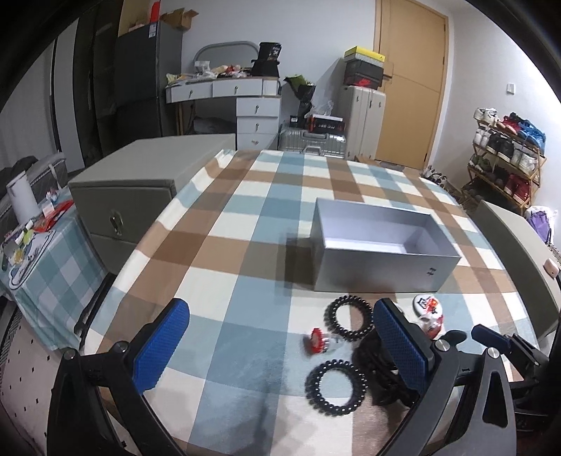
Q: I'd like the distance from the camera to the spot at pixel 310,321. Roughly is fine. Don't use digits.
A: Eight inches.
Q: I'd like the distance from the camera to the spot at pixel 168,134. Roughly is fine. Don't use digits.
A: Sixty-three inches.
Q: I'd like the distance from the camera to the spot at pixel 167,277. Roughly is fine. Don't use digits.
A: Nine inches.
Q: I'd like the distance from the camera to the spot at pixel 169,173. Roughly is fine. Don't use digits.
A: Fourteen inches.
